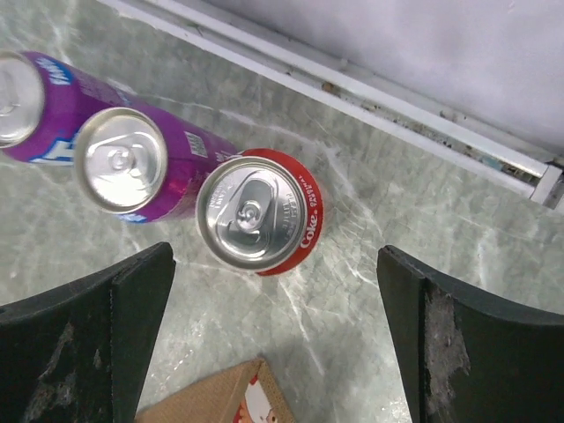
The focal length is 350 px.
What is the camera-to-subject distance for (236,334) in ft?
0.94

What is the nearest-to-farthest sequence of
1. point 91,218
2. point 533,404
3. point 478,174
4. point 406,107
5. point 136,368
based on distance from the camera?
1. point 533,404
2. point 136,368
3. point 478,174
4. point 406,107
5. point 91,218

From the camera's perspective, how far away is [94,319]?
87 millimetres

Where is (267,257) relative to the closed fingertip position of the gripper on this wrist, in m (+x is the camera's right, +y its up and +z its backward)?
(-0.007, -0.006, -0.012)

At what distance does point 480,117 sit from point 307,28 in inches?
6.09

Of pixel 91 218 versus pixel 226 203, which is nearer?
pixel 226 203

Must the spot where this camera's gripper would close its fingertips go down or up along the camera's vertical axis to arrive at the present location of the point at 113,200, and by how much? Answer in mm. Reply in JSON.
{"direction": "up", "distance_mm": 21}

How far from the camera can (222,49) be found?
0.28 m

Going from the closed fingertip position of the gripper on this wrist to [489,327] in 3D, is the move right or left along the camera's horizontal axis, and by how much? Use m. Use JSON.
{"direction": "right", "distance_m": 0.043}

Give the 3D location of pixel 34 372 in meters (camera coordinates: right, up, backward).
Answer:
(-0.049, -0.032, -0.066)

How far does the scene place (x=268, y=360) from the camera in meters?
0.28

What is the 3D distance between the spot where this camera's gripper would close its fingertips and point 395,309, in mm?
52

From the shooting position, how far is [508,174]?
0.867 feet

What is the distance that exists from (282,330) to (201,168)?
0.505 ft

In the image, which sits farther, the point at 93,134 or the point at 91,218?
the point at 91,218

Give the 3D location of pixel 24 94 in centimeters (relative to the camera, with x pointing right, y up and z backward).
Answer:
(-14.4, 6.2, -18.7)

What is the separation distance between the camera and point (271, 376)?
0.28 meters

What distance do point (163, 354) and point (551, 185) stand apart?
1.113 ft

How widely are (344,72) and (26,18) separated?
296 millimetres

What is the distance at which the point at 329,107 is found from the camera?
26.7cm

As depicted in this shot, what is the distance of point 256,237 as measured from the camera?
162 millimetres

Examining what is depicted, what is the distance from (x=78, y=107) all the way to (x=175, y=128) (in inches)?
2.72

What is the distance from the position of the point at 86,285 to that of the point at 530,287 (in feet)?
0.90

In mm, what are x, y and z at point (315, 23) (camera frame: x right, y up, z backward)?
(20, 141, -262)

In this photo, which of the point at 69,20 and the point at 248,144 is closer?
the point at 248,144

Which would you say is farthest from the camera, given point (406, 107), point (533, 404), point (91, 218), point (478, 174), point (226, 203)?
point (91, 218)

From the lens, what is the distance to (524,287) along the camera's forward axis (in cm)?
24.4
